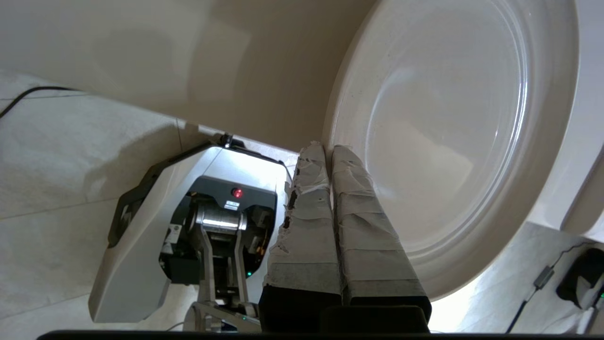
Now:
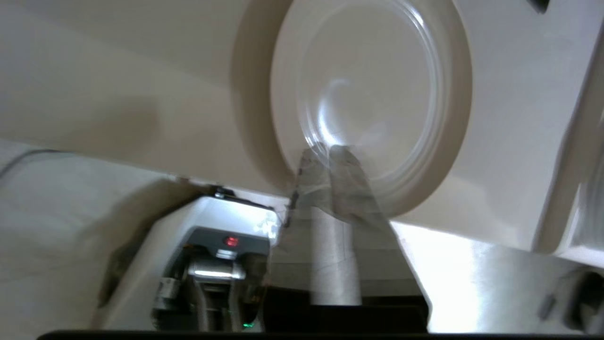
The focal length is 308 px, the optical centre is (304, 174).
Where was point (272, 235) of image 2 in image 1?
[280, 189]
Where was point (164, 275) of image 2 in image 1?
[172, 221]
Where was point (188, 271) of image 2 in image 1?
[196, 219]
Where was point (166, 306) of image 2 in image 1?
[173, 251]
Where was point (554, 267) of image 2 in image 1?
[558, 241]
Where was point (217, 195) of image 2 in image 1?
[226, 146]
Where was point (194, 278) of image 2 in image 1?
[201, 227]
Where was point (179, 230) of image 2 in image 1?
[187, 178]
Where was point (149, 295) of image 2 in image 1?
[157, 240]
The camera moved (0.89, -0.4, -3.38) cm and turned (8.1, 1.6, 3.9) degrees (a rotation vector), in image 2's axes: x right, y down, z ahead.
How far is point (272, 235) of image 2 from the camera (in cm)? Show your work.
Same point in image 1: (280, 189)
Lens distortion: small
With the camera's turn undone = (280, 189) rotated by (-8.1, -1.6, -3.9) degrees = (273, 235)
Disparity in x = 273 - 272 = 1 px, too small to triangulate
Depth ~ 96.6 cm
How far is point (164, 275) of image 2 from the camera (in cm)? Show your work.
Same point in image 1: (172, 221)
Lens distortion: small
With the camera's turn undone = (172, 221) rotated by (-8.1, -1.6, -3.9) degrees = (162, 277)
Disparity in x = 162 - 164 = -2 px, too small to triangulate
Depth ~ 86.3 cm
